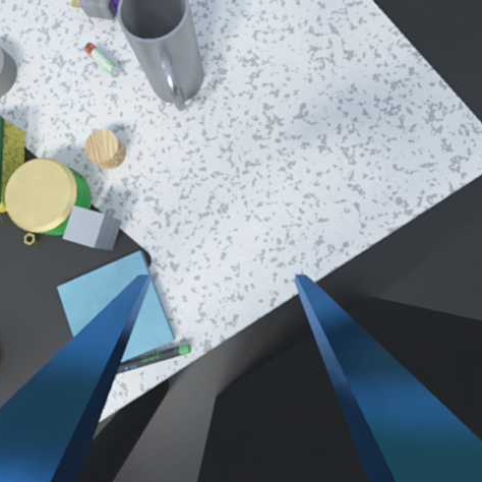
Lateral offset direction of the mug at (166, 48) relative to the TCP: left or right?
Left.
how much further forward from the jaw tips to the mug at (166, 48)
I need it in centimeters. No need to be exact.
18 centimeters.
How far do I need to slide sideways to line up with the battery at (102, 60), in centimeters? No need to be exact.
Left 15 centimeters.
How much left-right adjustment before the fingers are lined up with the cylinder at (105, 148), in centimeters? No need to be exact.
Left 13 centimeters.
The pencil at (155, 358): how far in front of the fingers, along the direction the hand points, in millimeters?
68 millimeters.
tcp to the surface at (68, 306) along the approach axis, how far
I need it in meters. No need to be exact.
0.11 meters.
